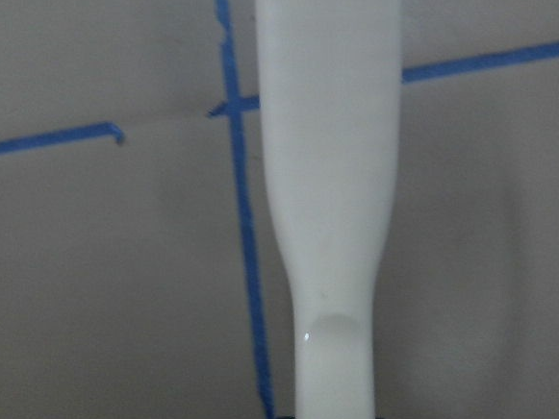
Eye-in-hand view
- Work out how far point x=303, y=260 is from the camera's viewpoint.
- about 14.5 centimeters
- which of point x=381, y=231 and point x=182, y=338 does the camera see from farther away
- point x=182, y=338
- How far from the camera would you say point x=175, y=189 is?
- about 31.0 centimeters
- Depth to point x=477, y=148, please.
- about 28.1 centimeters
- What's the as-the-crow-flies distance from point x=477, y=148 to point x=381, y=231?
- about 16.6 centimeters
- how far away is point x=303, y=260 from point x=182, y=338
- about 19.4 centimeters
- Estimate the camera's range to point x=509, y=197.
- about 27.8 centimeters
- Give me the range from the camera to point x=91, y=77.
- about 31.9 centimeters
